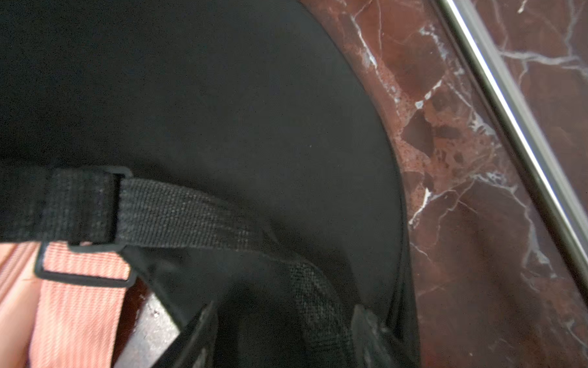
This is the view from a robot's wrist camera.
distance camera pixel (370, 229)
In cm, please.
15.0 cm.

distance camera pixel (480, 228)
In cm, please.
16.0 cm.

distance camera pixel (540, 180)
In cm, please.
13.0 cm.

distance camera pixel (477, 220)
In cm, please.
16.0 cm.

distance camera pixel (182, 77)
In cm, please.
13.9 cm.

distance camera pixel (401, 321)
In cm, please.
14.4 cm.

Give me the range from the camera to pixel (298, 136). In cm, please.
15.0 cm.

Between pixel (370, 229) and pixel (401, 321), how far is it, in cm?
5.7 cm.

